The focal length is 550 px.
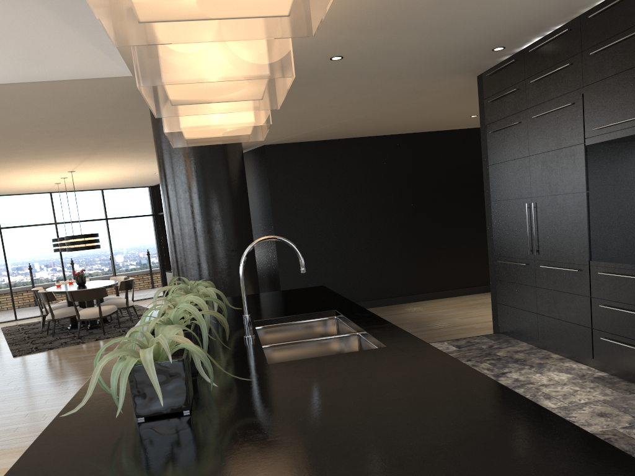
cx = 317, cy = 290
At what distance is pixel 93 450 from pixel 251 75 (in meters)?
1.33

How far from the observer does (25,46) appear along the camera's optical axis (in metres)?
3.96

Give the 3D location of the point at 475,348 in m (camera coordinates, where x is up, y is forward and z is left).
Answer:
(-0.53, 5.00, -1.45)

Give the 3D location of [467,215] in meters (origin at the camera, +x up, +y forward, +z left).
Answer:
(1.23, 9.08, -2.49)

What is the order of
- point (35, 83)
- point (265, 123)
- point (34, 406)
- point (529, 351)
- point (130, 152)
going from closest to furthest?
1. point (265, 123)
2. point (35, 83)
3. point (529, 351)
4. point (34, 406)
5. point (130, 152)

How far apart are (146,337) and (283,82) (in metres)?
1.25

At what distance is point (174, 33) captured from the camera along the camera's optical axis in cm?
147

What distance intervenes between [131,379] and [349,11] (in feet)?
8.97

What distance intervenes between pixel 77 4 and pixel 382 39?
87.9 inches

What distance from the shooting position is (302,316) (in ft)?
9.07

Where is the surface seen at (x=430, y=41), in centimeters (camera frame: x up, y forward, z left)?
(183, 403, -83)

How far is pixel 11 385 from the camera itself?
6.33m

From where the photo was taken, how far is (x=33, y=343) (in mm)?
8825

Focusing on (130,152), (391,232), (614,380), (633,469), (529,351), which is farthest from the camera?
(391,232)

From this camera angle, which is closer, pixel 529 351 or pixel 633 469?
pixel 633 469

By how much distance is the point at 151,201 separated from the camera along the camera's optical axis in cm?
1338

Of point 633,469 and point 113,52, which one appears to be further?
point 113,52

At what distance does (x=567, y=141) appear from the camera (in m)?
4.04

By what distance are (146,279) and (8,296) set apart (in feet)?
9.78

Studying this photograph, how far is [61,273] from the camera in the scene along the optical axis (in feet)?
40.9

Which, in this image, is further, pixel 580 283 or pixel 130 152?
pixel 130 152

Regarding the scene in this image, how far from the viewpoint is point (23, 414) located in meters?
5.15

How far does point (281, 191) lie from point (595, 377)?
569 cm
